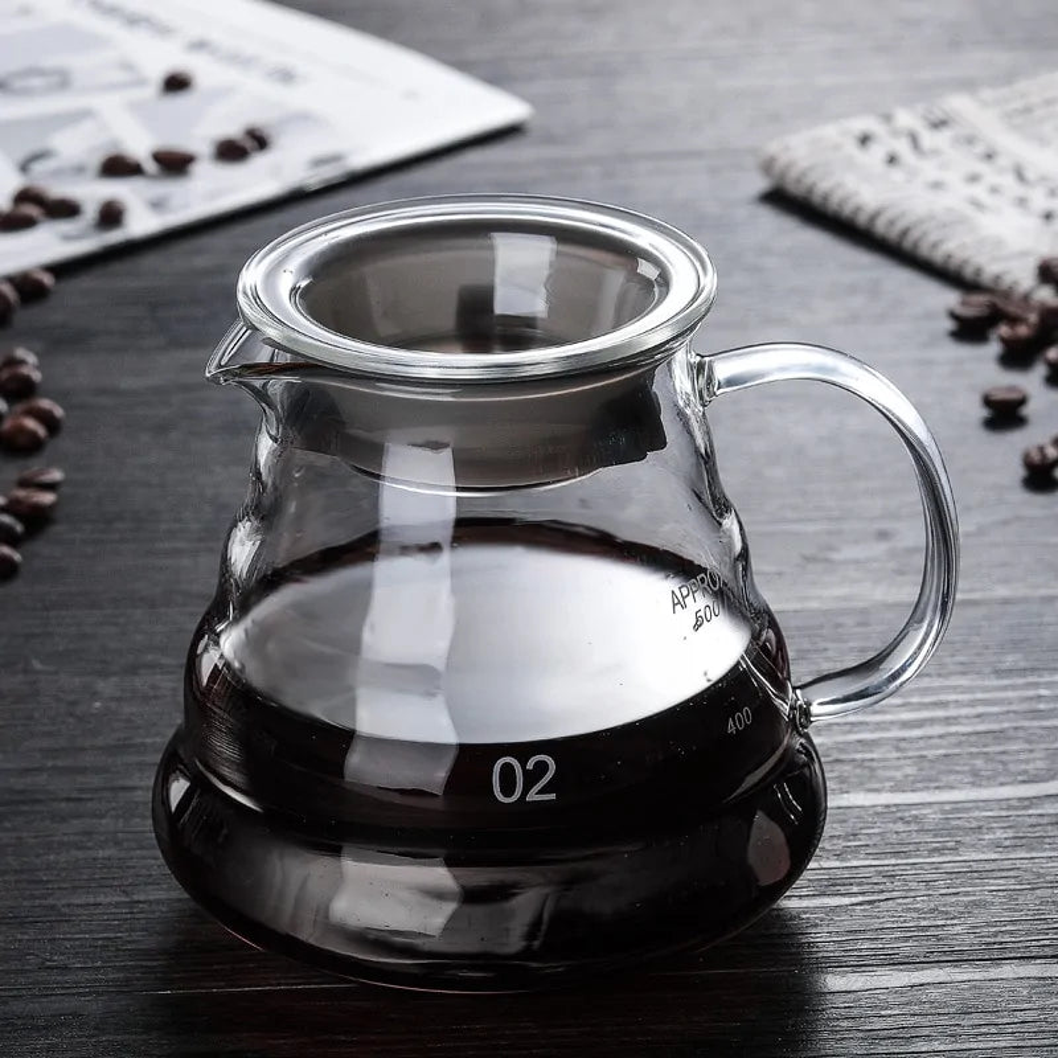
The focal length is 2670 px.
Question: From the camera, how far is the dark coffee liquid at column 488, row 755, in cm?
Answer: about 47.9 cm

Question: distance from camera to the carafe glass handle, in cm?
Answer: about 51.3 cm

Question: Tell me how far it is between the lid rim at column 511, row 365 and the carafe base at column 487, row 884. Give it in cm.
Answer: about 9.2 cm

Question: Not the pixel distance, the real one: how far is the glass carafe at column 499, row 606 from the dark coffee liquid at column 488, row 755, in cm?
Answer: about 4.3 cm

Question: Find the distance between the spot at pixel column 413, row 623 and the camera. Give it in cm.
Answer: about 49.6 cm

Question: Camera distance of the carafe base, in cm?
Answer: about 47.4 cm

